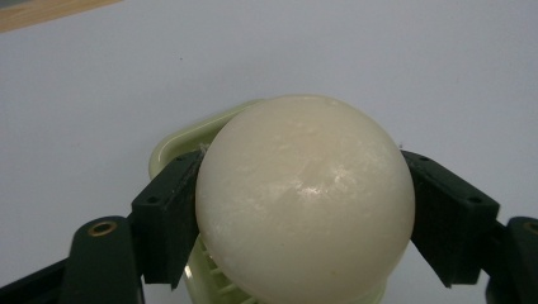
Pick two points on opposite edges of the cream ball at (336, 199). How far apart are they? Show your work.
Actual span ≈ 6.1 cm
Edge pixels: (197, 199), (413, 199)
Span in the image = 413 - 197 = 216 px
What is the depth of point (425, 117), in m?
0.19
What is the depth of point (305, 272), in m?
0.07
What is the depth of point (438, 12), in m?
0.24
